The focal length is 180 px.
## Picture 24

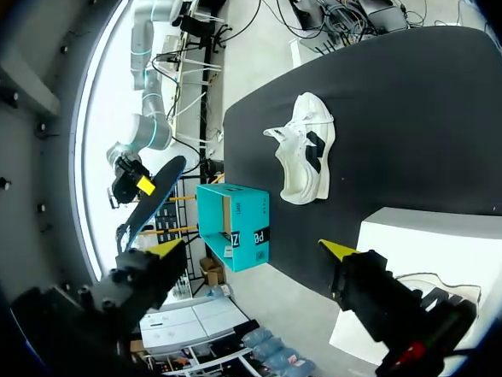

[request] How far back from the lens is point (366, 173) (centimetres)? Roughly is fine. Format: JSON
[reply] {"answer_cm": 34}
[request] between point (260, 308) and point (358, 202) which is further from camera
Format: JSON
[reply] {"answer": "point (260, 308)"}
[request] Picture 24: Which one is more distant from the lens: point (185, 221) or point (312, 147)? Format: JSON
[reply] {"answer": "point (185, 221)"}
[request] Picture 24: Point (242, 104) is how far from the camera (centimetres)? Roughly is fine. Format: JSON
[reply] {"answer_cm": 76}
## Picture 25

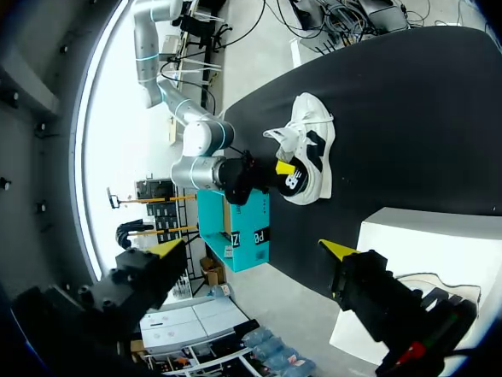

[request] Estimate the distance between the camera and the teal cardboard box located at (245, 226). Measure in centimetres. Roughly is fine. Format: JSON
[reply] {"answer_cm": 60}
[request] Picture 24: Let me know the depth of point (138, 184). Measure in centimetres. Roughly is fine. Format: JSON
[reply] {"answer_cm": 32}
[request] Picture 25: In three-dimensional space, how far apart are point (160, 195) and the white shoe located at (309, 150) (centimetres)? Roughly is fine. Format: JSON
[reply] {"answer_cm": 275}
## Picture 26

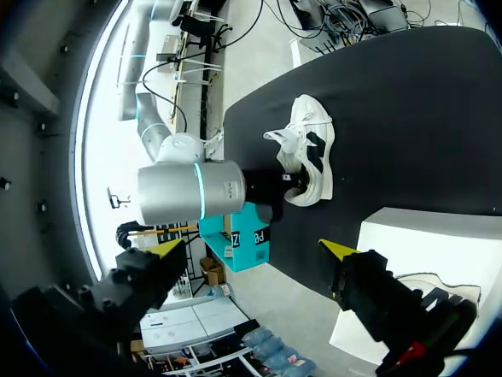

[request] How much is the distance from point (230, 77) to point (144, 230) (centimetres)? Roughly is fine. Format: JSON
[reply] {"answer_cm": 275}
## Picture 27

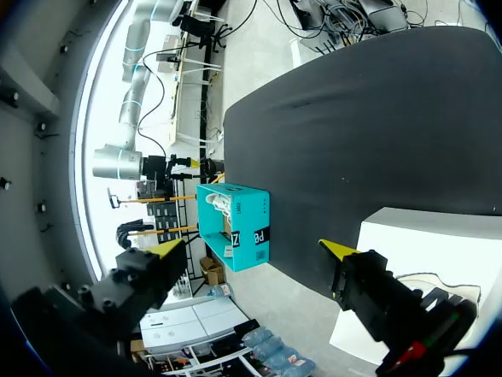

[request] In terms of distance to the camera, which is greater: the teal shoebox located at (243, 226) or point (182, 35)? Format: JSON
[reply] {"answer": "point (182, 35)"}
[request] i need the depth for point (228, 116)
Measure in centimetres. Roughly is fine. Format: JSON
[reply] {"answer_cm": 88}
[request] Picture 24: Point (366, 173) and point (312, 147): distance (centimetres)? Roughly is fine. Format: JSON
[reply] {"answer_cm": 14}
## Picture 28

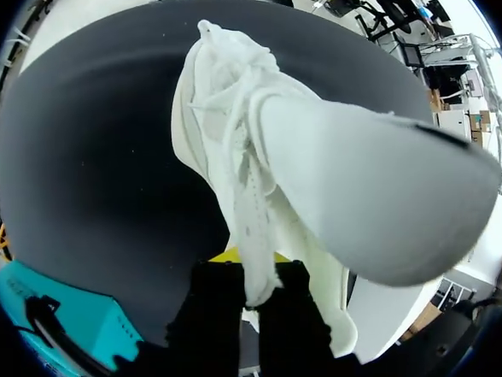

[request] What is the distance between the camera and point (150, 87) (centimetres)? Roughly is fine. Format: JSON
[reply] {"answer_cm": 14}
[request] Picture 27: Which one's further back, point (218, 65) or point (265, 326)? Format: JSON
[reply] {"answer": "point (218, 65)"}
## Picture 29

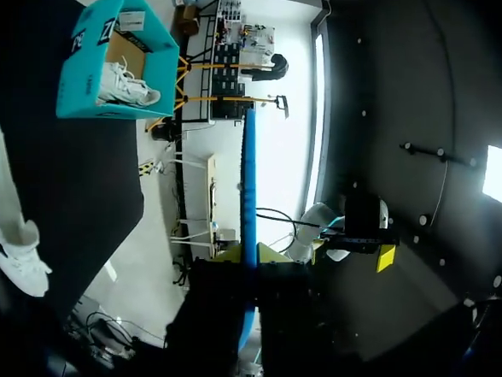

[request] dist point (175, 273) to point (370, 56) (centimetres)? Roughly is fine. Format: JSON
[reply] {"answer_cm": 525}
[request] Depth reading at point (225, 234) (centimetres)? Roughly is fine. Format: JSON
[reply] {"answer_cm": 357}
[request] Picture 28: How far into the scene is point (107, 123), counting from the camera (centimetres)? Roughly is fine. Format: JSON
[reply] {"answer_cm": 14}
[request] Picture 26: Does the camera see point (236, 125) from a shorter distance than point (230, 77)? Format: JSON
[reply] {"answer": true}
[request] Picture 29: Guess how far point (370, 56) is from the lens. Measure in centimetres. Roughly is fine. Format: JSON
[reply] {"answer_cm": 193}
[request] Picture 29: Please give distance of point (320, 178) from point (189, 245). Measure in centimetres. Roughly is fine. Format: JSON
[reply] {"answer_cm": 305}
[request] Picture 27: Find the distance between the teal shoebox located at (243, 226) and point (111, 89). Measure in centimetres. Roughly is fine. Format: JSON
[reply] {"answer_cm": 355}
